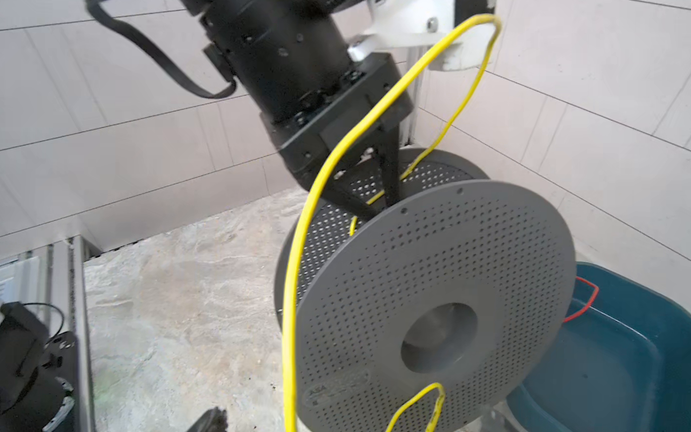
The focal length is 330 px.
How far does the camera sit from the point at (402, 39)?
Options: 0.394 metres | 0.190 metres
0.190 metres
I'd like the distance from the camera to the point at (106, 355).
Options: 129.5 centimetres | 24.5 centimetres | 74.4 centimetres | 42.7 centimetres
42.7 centimetres
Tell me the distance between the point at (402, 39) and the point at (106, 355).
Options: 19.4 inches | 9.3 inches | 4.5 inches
19.4 inches
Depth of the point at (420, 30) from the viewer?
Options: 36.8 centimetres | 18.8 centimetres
18.8 centimetres
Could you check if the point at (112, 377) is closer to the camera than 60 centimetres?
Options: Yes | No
Yes
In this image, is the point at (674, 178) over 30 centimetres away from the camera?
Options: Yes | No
Yes
